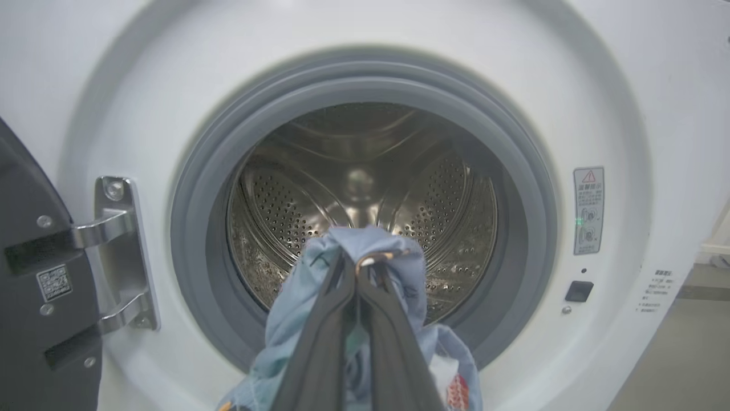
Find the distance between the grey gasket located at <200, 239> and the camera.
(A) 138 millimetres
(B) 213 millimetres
(B) 213 millimetres
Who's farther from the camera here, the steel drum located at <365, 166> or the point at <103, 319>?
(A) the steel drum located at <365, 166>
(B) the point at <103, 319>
(A) the steel drum located at <365, 166>
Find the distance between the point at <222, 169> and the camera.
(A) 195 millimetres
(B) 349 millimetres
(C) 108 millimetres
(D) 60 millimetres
(A) 195 millimetres
